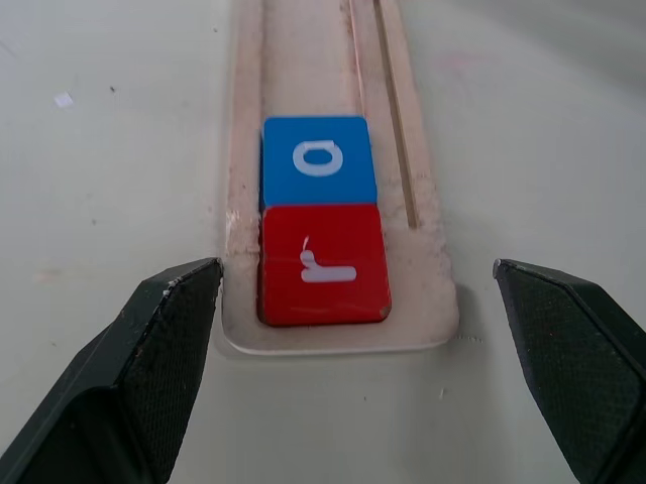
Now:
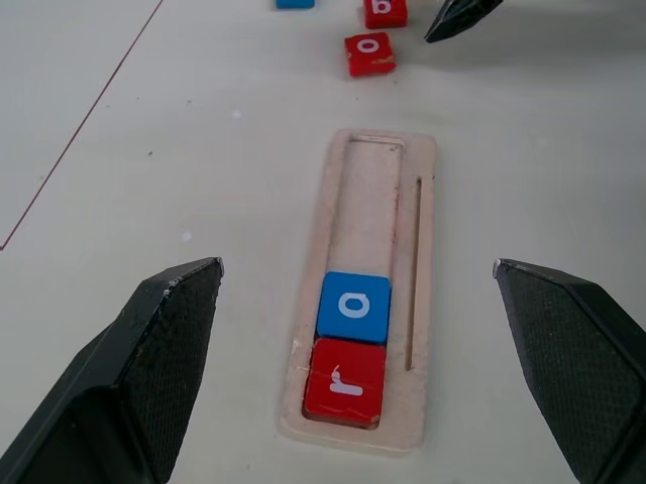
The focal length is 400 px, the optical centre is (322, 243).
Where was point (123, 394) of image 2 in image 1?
on the gripper
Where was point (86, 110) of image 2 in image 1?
out of view
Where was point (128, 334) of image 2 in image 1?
on the gripper
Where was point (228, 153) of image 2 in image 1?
out of view
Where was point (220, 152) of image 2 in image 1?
out of view
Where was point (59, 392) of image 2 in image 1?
on the gripper
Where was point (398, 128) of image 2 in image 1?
out of view
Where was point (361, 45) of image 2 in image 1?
out of view
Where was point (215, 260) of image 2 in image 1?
on the gripper
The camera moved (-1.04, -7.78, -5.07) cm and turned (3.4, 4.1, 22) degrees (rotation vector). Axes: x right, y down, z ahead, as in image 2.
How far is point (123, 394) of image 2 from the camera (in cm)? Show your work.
Match in image 1: it moves with the camera, so can't triangulate
Depth ≈ 5.8 cm
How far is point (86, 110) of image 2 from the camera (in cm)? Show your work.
Match in image 1: out of view, so can't triangulate
Depth ≈ 26.2 cm
